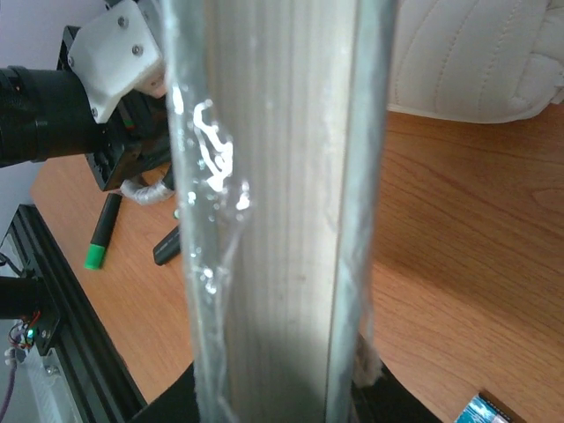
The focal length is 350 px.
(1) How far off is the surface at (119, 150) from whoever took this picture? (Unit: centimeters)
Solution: about 22.4 centimeters
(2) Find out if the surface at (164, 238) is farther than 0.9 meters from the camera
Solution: nope
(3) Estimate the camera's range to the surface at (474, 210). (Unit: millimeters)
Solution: about 209 millimeters
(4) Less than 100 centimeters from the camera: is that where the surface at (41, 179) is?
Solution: yep
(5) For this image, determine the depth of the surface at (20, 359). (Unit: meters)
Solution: about 0.530 meters
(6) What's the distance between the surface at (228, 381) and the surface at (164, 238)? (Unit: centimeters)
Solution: about 35.3 centimeters
